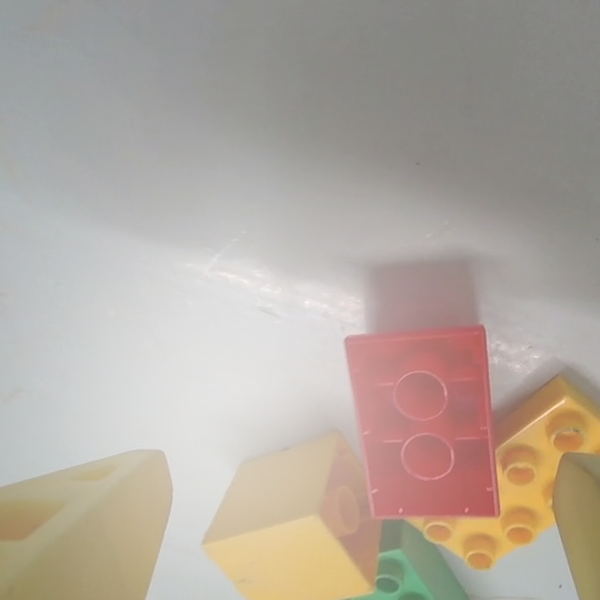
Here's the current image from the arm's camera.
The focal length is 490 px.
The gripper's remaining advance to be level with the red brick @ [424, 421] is 2 cm.
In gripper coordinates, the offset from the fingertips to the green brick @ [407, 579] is 1 cm to the right, 7 cm down and 2 cm forward.
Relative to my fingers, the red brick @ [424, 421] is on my right.
